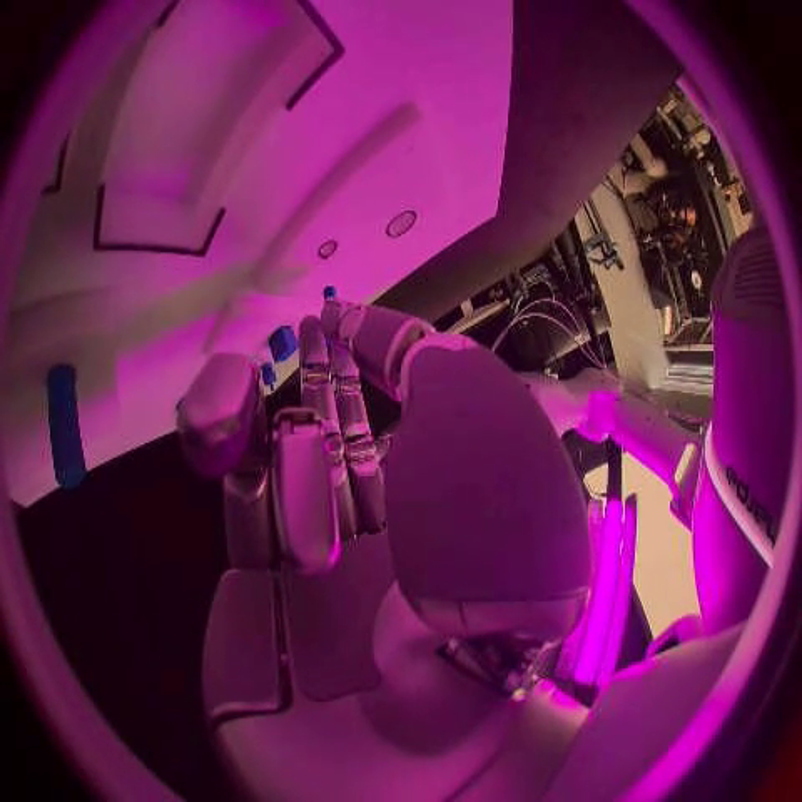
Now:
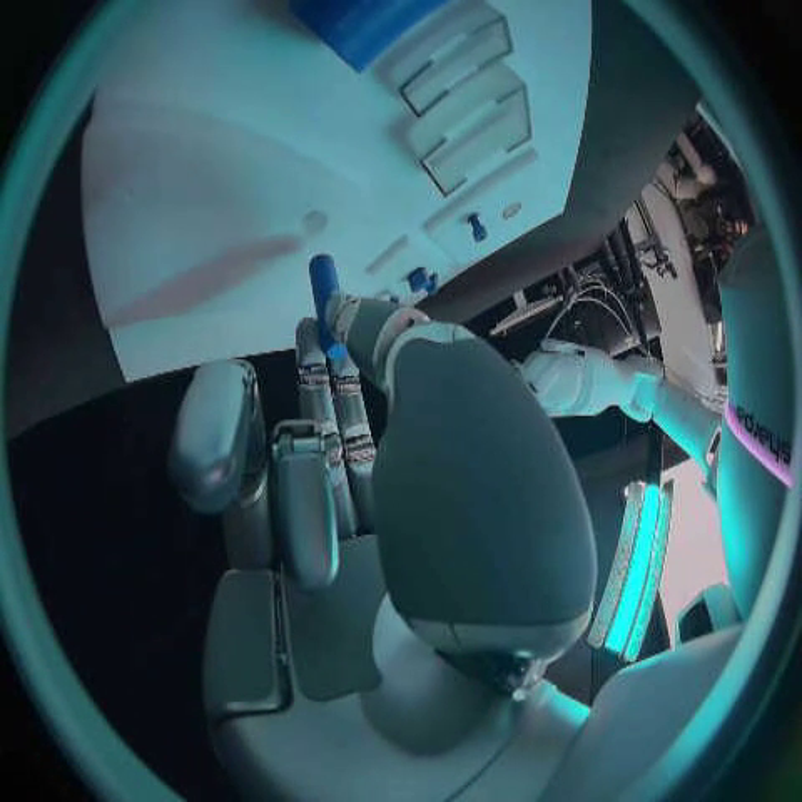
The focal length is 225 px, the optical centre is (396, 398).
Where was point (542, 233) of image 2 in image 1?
[470, 244]
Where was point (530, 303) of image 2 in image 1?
[476, 309]
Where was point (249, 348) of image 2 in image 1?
[119, 448]
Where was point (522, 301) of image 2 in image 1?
[468, 309]
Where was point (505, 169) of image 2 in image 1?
[359, 157]
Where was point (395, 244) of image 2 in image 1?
[220, 319]
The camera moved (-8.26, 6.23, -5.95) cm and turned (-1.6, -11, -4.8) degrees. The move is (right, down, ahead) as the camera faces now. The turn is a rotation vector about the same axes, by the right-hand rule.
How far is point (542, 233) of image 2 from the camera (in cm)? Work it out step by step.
Same point in image 1: (470, 244)
Lens distortion: too large to triangulate
Depth by eye: about 27.7 cm
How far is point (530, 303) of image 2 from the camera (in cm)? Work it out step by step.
Same point in image 1: (476, 309)
Lens distortion: too large to triangulate
Depth by eye: about 137.4 cm
